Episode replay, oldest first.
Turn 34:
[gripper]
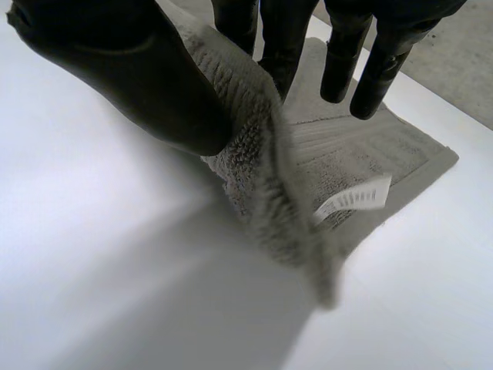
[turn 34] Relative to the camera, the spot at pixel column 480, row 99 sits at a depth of 54.5cm.
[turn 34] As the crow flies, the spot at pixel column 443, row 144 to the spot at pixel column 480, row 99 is 20.2cm.
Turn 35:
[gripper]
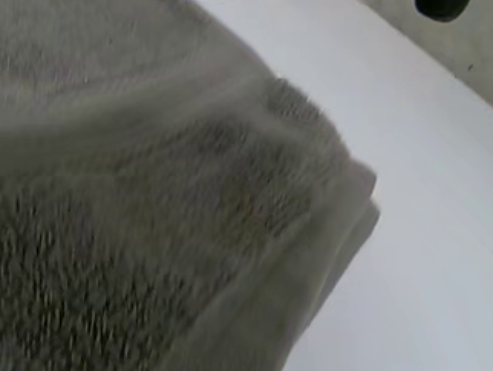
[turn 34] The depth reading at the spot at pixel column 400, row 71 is 61.2cm.
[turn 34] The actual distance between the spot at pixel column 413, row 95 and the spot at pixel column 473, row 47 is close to 13.0cm.
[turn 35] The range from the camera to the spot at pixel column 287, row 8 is 48.4cm.
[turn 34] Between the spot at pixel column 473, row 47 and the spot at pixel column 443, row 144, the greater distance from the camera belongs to the spot at pixel column 473, row 47.
